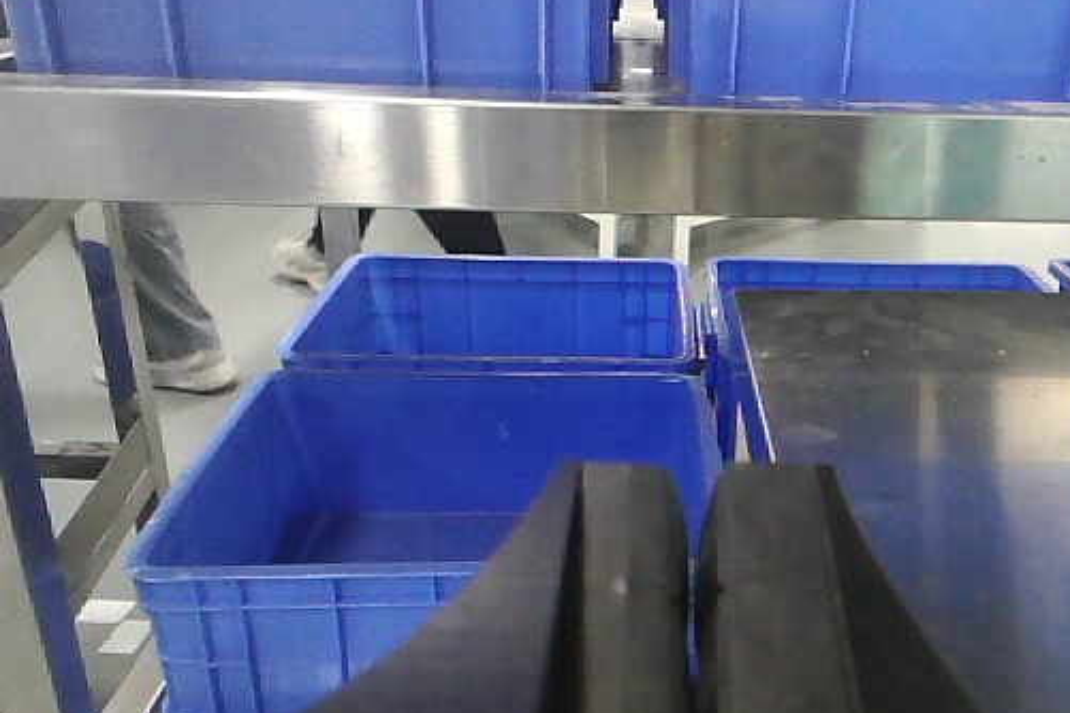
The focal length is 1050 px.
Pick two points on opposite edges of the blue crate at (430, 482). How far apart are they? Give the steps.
Real span ≈ 47.3 cm
Opposite edges: (145, 607), (675, 376)
Span in the image = √((675 − 145)² + (607 − 376)²) = 578 px
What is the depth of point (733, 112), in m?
0.561
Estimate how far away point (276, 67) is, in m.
0.589
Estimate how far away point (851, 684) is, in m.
0.082
